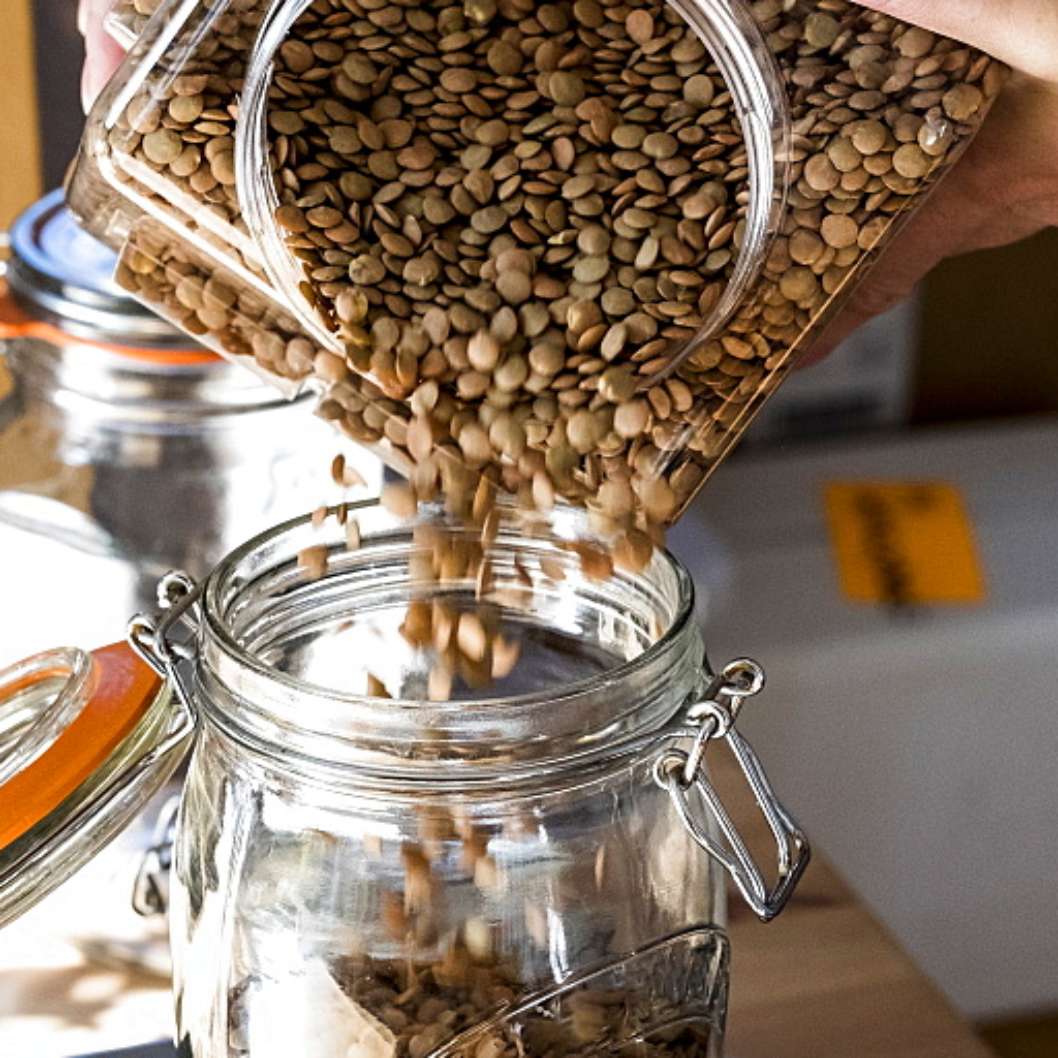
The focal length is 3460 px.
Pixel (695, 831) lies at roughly 28.1 in from the camera.
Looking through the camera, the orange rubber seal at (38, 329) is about 34.9 in away.
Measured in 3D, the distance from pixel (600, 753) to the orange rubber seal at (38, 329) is 10.4 in.
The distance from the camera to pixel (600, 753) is 27.1 in.
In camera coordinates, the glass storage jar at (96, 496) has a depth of 35.6 in.
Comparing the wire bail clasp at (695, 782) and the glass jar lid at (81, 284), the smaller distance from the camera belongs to the wire bail clasp.
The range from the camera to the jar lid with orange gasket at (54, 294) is 34.5 in.
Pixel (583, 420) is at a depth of 29.3 in.
